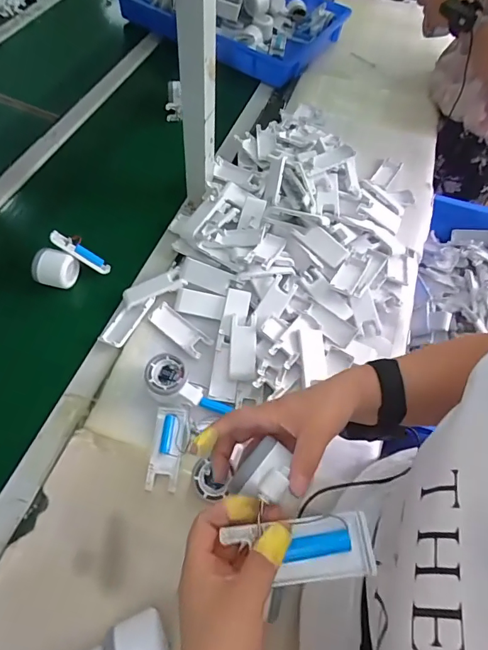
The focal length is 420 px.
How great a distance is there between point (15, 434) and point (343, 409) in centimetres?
48.2

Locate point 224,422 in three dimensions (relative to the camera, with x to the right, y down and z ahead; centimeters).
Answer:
(-1.7, 8.4, 38.1)

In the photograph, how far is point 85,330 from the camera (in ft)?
2.17

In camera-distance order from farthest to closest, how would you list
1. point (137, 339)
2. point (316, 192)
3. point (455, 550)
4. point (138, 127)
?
point (138, 127), point (316, 192), point (137, 339), point (455, 550)

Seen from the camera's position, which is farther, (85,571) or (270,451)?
(85,571)

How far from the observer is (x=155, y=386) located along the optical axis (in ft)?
1.90

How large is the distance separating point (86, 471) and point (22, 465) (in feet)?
0.27

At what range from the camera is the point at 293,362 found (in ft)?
2.04

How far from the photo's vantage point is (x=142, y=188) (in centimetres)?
95.0

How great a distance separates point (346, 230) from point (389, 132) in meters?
0.36

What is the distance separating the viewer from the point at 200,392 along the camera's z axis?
60.0 centimetres

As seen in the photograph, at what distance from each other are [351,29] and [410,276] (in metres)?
0.69

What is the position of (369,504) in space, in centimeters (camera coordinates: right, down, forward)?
(12.7, 18.0, 44.8)

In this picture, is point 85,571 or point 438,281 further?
point 438,281

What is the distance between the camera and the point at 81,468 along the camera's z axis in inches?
22.44

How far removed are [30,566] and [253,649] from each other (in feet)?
1.20

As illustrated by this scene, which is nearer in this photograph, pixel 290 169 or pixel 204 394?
pixel 204 394

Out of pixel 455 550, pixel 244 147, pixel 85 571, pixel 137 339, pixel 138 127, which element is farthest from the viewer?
pixel 138 127

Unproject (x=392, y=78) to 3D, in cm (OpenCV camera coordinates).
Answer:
(36.9, -61.4, 99.9)

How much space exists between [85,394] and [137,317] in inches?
5.20

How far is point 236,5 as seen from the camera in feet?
3.09

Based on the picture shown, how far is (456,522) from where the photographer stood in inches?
9.54

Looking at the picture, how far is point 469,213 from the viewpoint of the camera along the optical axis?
89.1cm
